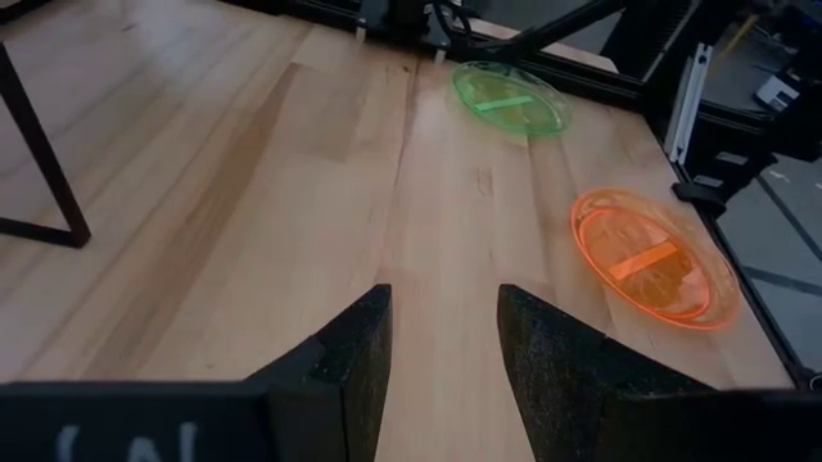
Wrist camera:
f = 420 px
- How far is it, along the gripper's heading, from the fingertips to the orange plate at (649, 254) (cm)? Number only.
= 25.7
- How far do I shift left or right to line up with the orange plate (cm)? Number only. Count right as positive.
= 20.6
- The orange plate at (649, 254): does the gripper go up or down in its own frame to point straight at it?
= down
